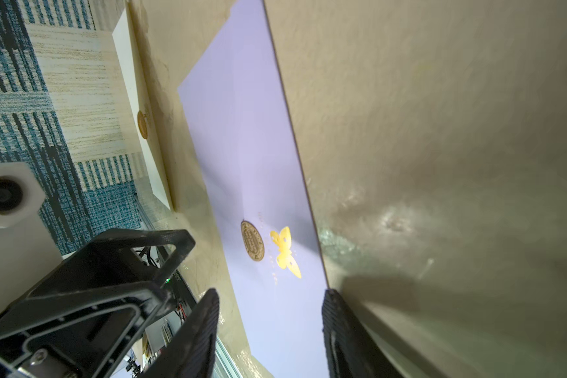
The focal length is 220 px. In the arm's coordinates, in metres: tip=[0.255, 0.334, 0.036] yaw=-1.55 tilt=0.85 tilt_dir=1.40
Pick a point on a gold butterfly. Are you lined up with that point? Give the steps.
Gold butterfly: pixel (282, 238)
Where the gripper would land if lowered vertically: (308, 278)
Error right in the picture ≈ -0.019 m
Error up in the picture ≈ 0.012 m
Picture right, in the arm's axes = (cos(yaw), sin(yaw)) = (cos(-1.55), sin(-1.55)) = (0.021, -1.000)
Picture up, in the arm's axes = (-sin(yaw), cos(yaw)) = (1.000, 0.021)
Move = error right × picture right + error up × picture up = -0.019 × (0.021, -1.000) + 0.012 × (1.000, 0.021) = (0.012, 0.019) m
Target = tip + move = (0.255, 0.334) + (0.012, 0.019) = (0.267, 0.353) m
Distance to move = √(0.012² + 0.019²) = 0.022 m
Lined up (within 0.02 m)? 0.022 ≥ 0.02, so no
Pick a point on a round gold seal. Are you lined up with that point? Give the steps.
Round gold seal: pixel (253, 244)
Where the gripper would land if lowered vertically: (308, 278)
Error right in the picture ≈ -0.046 m
Error up in the picture ≈ -0.005 m (measured in the arm's xy plane; from this camera angle, the point appears above the landing spot)
Picture right, in the arm's axes = (cos(yaw), sin(yaw)) = (cos(-1.55), sin(-1.55)) = (0.021, -1.000)
Picture up, in the arm's axes = (-sin(yaw), cos(yaw)) = (1.000, 0.021)
Move = error right × picture right + error up × picture up = -0.046 × (0.021, -1.000) + (-0.005) × (1.000, 0.021) = (-0.006, 0.046) m
Target = tip + move = (0.255, 0.334) + (-0.006, 0.046) = (0.249, 0.380) m
Distance to move = √((-0.006)² + 0.046²) = 0.046 m
Lined up (within 0.02 m)? 0.046 ≥ 0.02, so no
